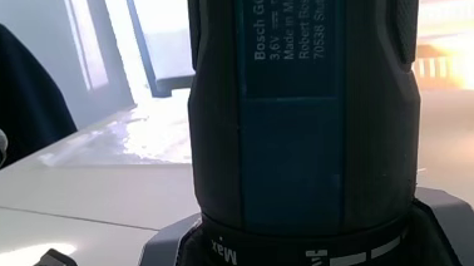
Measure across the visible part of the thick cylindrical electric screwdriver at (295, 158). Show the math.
True span ~ 3.4 cm
Edges: (192, 158), (415, 158)
Span in the image = 415 - 192 = 223 px
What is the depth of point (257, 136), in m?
0.069
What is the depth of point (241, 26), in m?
0.065
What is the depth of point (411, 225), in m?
0.081
